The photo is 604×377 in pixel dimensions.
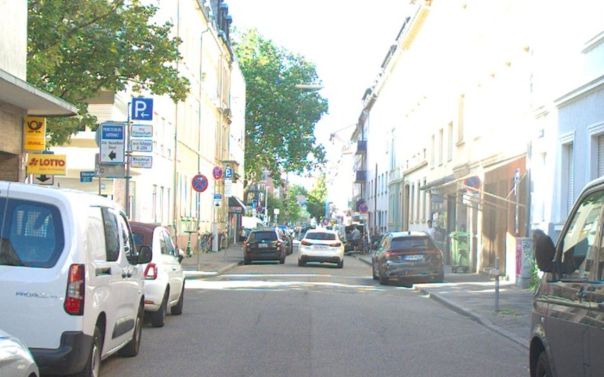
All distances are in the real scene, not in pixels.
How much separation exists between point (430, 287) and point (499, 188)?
611cm

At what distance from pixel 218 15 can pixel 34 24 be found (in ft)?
139

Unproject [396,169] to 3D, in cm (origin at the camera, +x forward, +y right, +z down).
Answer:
(6546, 597, -115)

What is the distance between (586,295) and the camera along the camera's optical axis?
672cm

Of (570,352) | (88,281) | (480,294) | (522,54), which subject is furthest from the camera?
(522,54)

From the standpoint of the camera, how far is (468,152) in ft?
122

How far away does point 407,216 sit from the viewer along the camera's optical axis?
61033 mm

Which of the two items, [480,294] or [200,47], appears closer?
[480,294]

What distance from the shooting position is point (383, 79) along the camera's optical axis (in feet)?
252

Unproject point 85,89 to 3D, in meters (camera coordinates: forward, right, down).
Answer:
(31.31, -6.48, -2.80)

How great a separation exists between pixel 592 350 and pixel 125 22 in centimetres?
2524

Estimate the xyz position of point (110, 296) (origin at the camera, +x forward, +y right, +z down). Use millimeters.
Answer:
(9328, -1719, 927)

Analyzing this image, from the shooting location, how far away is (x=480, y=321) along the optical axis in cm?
1801

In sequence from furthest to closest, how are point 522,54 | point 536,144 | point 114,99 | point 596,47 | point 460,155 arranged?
1. point 460,155
2. point 114,99
3. point 522,54
4. point 536,144
5. point 596,47

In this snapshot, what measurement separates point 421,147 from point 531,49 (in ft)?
86.0

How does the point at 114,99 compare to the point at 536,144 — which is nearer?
the point at 536,144

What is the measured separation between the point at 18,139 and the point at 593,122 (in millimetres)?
11788

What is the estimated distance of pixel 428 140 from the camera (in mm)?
49575

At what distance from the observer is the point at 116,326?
10197 mm

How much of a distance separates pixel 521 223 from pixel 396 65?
41.2 m

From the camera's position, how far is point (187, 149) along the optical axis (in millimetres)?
49767

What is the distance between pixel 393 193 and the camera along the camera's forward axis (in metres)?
67.2

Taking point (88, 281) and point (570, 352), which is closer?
point (570, 352)
